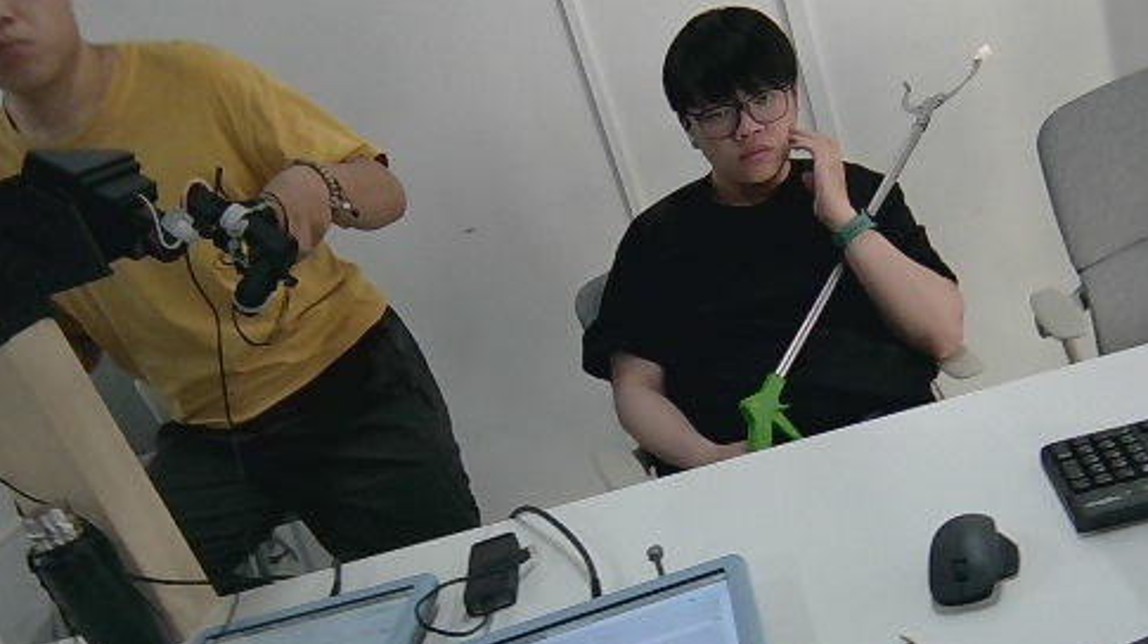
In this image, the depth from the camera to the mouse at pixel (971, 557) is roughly 89 centimeters.
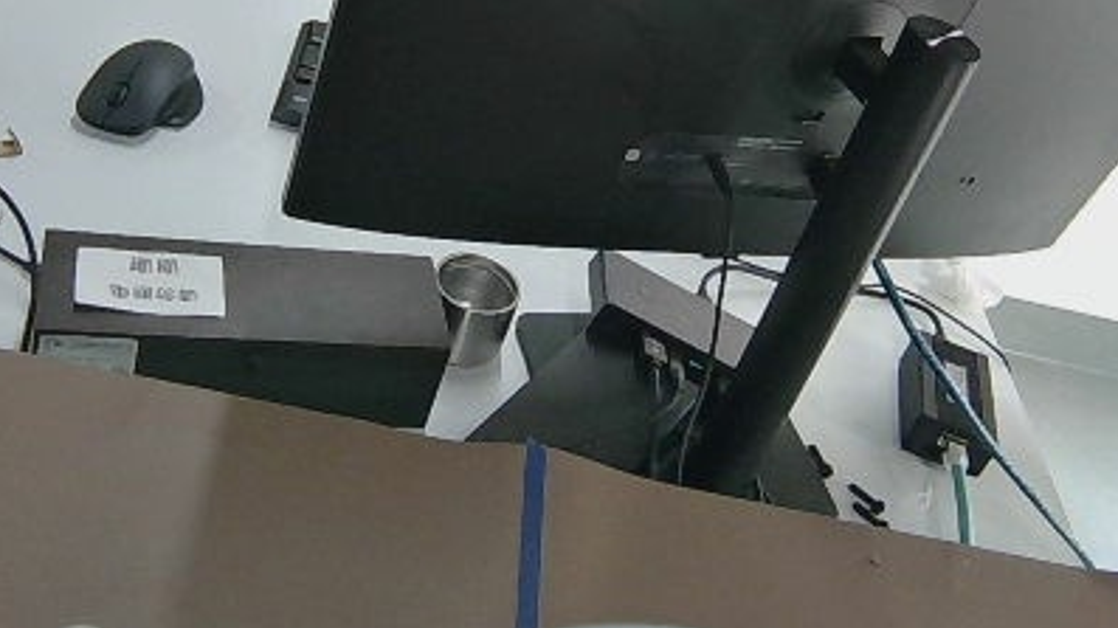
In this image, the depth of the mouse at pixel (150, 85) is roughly 92 centimeters.
